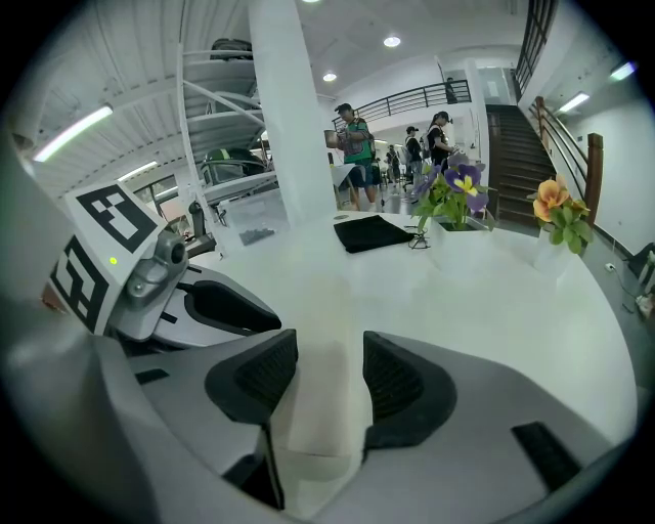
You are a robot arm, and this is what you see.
- The case at column 370, row 234 — depth? Report lengths in centimeters.
= 34.8
- Is the spot at column 267, row 127 further back in the scene than the spot at column 318, row 342?
= yes
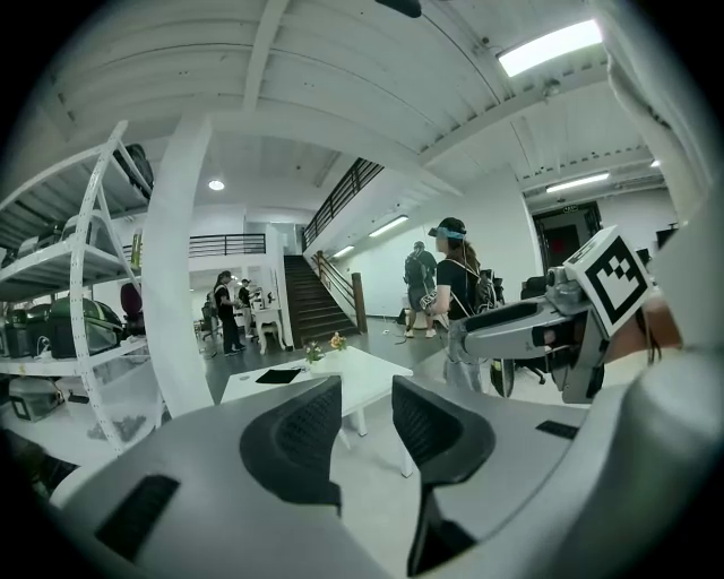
- The spot at column 316, row 150 — depth? Report lengths in centimeters.
= 382.8
- Is the spot at column 338, row 166 further back in the scene than the table at column 351, row 380?
= yes
